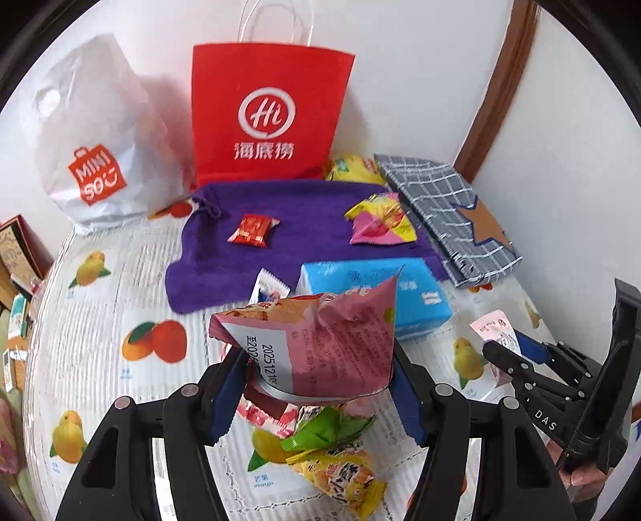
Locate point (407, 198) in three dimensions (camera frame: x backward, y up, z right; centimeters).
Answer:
(-40.2, 14.3, 16.3)

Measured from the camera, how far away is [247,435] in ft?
0.59

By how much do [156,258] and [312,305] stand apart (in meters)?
0.29

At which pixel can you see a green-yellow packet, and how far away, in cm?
(333,469), 13.7 cm

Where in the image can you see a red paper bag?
[269,116]

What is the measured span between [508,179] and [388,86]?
1.317 ft

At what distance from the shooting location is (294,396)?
9.2 cm

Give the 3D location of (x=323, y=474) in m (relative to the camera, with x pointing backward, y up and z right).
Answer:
(-0.138, -0.143, 0.006)

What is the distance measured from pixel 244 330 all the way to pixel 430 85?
0.62 meters

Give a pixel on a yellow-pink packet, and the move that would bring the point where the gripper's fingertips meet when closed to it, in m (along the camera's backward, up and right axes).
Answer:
[381,221], offset (-0.211, 0.119, 0.095)

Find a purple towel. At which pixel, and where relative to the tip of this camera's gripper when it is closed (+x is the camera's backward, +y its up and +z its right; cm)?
(297, 225), offset (-23.9, 11.7, -2.9)

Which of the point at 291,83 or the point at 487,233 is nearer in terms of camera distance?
the point at 291,83

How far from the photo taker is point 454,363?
0.26 meters

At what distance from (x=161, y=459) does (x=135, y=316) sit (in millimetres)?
163

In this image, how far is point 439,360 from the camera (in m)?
0.26

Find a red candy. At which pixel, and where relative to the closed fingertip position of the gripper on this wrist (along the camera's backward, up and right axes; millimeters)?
[252,229], offset (-181, 100, -82)

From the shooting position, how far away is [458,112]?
451mm

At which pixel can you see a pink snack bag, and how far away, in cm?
[333, 345], 9.1 cm

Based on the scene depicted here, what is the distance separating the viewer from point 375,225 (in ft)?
1.12

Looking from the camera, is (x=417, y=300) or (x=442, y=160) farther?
(x=442, y=160)

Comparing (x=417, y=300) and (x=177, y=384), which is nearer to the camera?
(x=177, y=384)

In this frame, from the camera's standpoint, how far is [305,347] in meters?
0.09

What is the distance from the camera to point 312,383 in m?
0.09
